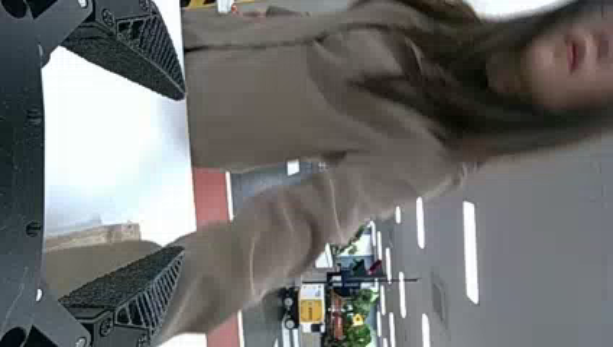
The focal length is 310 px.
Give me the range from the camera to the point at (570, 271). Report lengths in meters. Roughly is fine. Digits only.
2.24
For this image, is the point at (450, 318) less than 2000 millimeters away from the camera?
no
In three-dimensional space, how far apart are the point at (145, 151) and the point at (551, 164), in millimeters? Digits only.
2839
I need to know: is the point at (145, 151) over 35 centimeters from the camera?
yes
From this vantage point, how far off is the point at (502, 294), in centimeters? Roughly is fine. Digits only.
321
